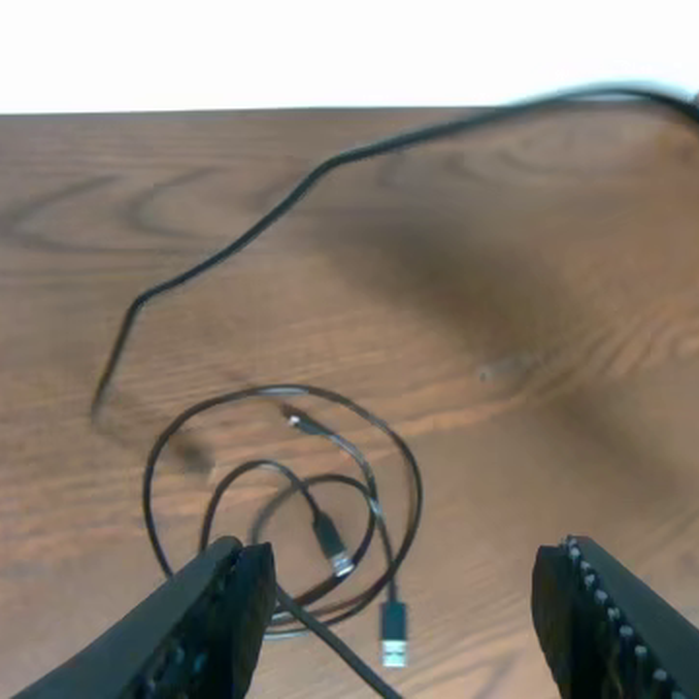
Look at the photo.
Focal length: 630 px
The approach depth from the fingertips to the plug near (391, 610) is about two hundred sixty-three millimetres.
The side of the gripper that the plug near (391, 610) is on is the left.
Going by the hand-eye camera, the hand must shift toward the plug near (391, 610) down.
